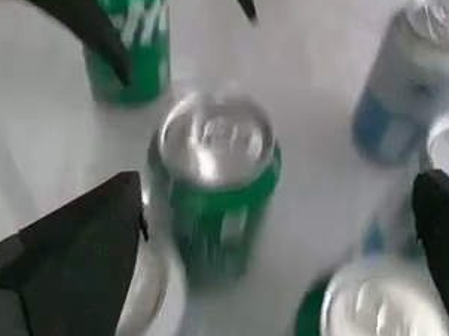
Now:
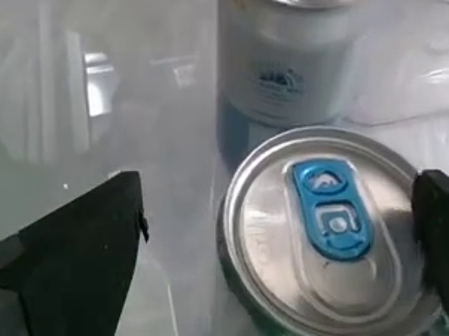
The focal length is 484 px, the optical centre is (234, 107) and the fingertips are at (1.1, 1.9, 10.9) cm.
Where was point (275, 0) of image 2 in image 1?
[428, 41]
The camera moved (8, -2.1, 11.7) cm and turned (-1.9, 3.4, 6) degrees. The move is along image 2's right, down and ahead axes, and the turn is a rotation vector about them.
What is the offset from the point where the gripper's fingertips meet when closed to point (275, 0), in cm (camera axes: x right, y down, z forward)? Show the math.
Same point in image 1: (428, 41)
Lens distortion: small
Without the rotation = (428, 41) rotated by (1.9, -3.4, -6) degrees = (388, 8)
Parallax in x = 388 - 275 = 113 px
Pixels from centre = 388 - 234 = 154 px
Depth = (focal length * move right - pixels from centre * move ahead) / parallax = (484 * 8 - 154 * 11.7) / 113 = (3872 - 1801.8) / 113 = 2070.2 / 113 = 18.3 cm
Right of the camera = (x - centre x) * depth / focal length = (275 - 234) * 18.3 / 484 = 1.6 cm
Down from the camera = (y - centre y) * depth / focal length = (0 - 107) * 18.3 / 484 = -4.0 cm
From the fingertips = (right, down, depth) - fingertips = (1.6, -4.0, 18.3) - (1.1, 1.9, 10.9) = (0.5, -5.9, 7.4) cm
If I closed now, would that point be between the fingertips? no
